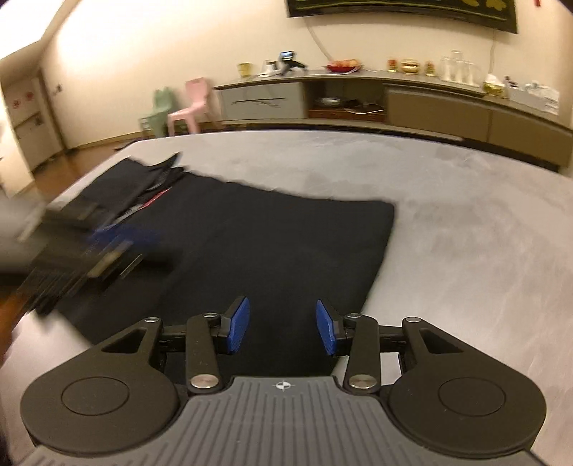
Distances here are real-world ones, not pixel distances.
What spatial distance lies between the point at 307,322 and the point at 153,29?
8.549 feet

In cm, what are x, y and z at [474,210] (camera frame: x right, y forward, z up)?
(23.9, 26.7, 4.0)

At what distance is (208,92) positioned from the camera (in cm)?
191.7

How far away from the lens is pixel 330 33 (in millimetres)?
1251

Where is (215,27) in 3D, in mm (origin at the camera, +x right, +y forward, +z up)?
(-465, 1463, 1565)

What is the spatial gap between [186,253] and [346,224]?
173 millimetres

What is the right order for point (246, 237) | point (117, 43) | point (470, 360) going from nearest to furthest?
point (470, 360), point (246, 237), point (117, 43)

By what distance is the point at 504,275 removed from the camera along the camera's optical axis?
0.633 feet

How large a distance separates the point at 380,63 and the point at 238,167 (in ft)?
4.68

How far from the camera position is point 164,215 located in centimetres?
34.0

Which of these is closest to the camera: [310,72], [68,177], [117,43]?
[310,72]

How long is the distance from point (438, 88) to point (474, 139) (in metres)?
0.31

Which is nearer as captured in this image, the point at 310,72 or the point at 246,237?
the point at 246,237

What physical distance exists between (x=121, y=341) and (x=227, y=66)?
2124mm

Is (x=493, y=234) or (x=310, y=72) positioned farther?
(x=310, y=72)

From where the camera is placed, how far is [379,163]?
0.38m

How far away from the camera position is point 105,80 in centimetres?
215.1

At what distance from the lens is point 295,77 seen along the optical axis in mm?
1258

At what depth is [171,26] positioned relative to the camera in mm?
1537

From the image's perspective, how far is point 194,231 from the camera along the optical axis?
307mm

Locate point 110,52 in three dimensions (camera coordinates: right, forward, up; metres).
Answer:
(-1.761, 1.865, 1.985)

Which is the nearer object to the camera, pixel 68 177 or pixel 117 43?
pixel 117 43

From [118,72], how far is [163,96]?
2.498 feet
